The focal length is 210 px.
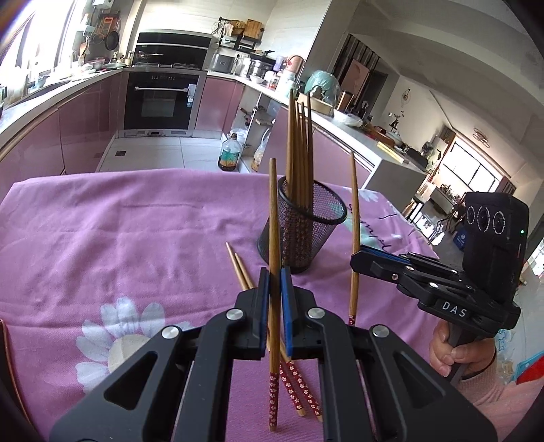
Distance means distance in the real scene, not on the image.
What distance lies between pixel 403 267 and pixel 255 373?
161mm

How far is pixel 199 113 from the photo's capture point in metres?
1.98

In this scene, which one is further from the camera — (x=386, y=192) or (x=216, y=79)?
(x=216, y=79)

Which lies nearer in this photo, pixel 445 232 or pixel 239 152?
pixel 239 152

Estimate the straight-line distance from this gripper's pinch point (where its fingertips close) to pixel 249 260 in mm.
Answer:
131

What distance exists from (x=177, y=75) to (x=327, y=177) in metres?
1.83

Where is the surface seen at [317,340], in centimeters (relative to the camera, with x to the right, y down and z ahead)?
(1.6, 4.5, 6.8)

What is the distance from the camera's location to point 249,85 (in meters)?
1.58

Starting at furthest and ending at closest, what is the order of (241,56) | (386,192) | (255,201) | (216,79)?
(241,56) → (216,79) → (386,192) → (255,201)

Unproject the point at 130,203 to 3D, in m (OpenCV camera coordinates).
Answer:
(-0.204, -0.023, 0.247)

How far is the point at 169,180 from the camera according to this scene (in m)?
0.30

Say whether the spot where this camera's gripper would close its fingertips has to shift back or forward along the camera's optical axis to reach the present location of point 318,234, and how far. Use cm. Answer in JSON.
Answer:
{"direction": "forward", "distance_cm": 9.7}

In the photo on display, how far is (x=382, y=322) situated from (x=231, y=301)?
21.1 centimetres

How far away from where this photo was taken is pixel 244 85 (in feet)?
5.77

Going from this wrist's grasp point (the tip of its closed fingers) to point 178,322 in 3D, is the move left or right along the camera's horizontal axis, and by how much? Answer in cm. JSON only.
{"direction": "left", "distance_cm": 9.0}

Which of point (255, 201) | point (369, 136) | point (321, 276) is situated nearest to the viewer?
point (321, 276)

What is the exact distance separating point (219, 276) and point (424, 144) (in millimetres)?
6801

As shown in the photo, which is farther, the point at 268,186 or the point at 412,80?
the point at 412,80

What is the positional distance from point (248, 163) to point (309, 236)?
1.66 meters

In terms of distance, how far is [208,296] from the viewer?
0.663ft

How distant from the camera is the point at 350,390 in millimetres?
41

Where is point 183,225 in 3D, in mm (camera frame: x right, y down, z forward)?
(-119, 9, 260)

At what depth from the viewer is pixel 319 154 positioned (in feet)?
3.21

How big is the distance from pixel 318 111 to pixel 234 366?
1.21 m

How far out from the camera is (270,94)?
1302 millimetres

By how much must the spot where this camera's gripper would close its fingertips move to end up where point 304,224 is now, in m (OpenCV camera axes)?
(0.033, -0.029, 0.087)

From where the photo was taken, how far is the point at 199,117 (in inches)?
79.36
